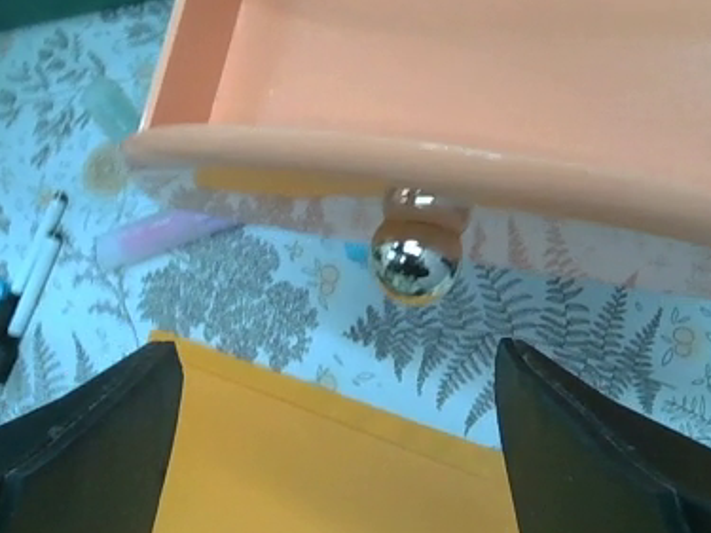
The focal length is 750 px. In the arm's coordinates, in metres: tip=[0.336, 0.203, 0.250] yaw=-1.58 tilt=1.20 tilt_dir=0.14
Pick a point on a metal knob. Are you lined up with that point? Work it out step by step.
Metal knob: pixel (414, 251)
Going straight down, the gripper lands at: (511, 436)
Error right in the image: about 0.010 m, after correcting for the viewing angle (in raw pixels, the point is left of the landing spot)
Error up in the image: about 0.029 m
Image right, in the arm's axes = (cos(yaw), sin(yaw)) = (cos(-1.58), sin(-1.58)) = (-0.009, -1.000)
Image up, in the arm's axes = (-sin(yaw), cos(yaw)) = (1.000, -0.009)
Move = error right * image right + error up * image up = 0.010 * (-0.009, -1.000) + 0.029 * (1.000, -0.009) = (0.029, -0.010) m
New position = tip + move = (0.336, 0.203) + (0.029, -0.010) = (0.365, 0.193) m
Distance to move = sqrt(0.029^2 + (-0.010)^2) = 0.031 m
Lined up (within 0.02 m)? 0.031 >= 0.02, so no
